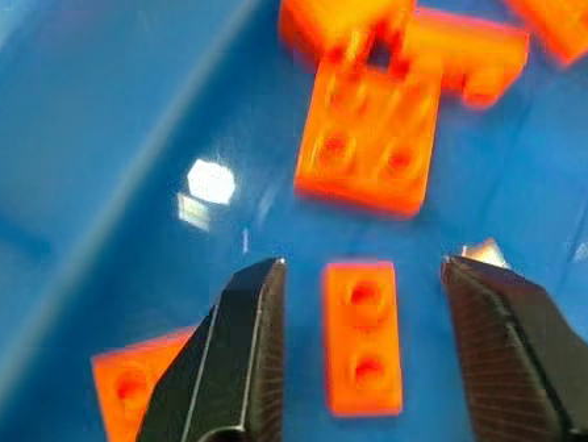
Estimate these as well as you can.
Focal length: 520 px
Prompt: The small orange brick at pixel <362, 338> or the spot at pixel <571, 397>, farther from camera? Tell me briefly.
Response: It would be the small orange brick at pixel <362, 338>.

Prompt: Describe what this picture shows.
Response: Two dark gripper fingers reach around an orange toy brick on a shiny blue surface, with more orange bricks scattered nearby.

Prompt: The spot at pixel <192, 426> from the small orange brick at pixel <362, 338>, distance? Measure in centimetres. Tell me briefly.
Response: 6.2 cm

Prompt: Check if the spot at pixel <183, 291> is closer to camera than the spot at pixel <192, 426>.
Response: No.

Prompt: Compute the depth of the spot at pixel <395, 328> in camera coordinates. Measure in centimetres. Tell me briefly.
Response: 11.7 cm.

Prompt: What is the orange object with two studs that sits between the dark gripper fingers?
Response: A toy building brick

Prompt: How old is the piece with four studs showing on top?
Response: The photo doesn't show how old it is, so I can't tell.

